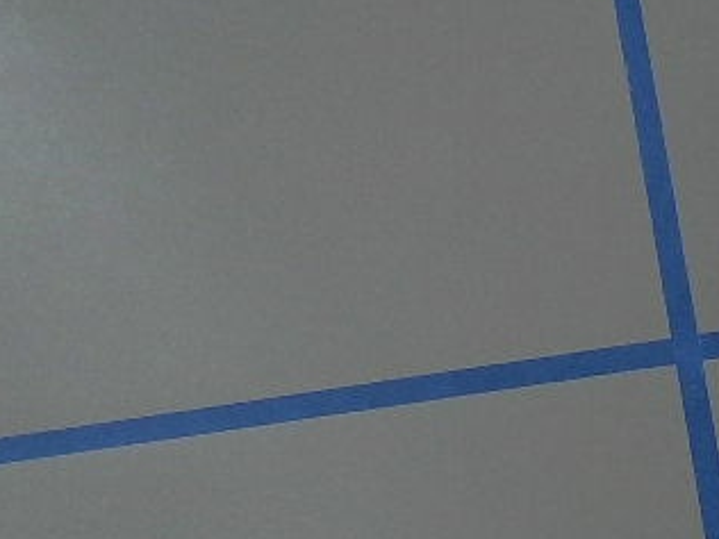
Query: What's the distance to the surface at [638, 287] from the camera position, in mm? Format: JSON
Result: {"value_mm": 388}
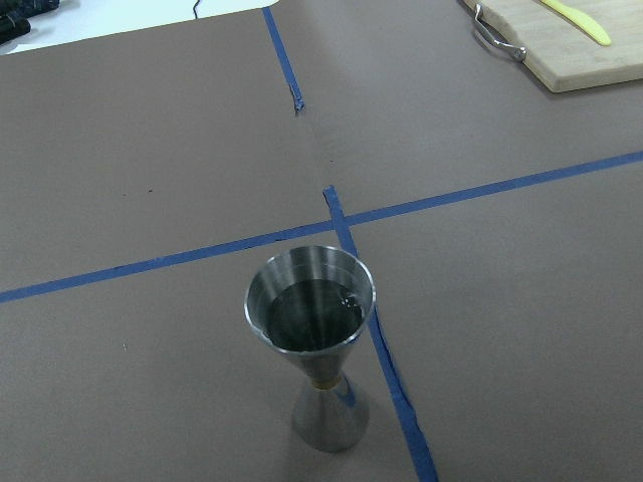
Query: What's the distance to the surface at [332, 381] from the camera position, in mm? Format: JSON
Result: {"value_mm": 210}
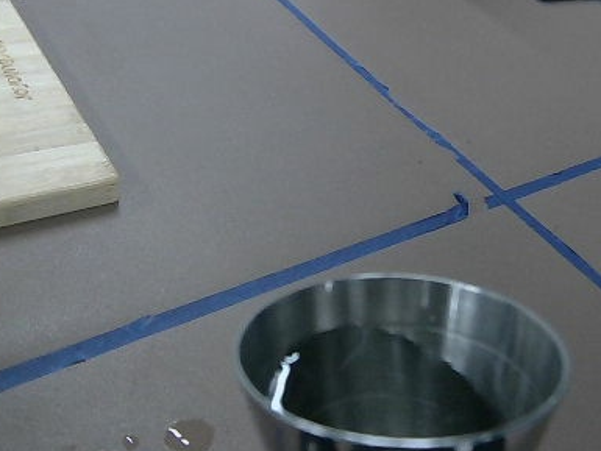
Query: What's the distance to the surface at [161, 348] from the camera position, in mm? Format: JSON
Result: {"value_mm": 344}
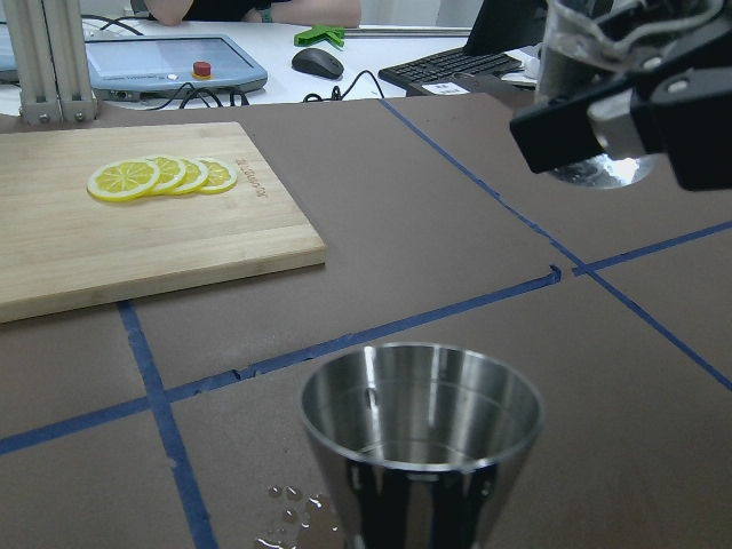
Query: What's the distance to the surface at [134, 183] from the camera position, in mm? Format: JSON
Result: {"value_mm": 445}
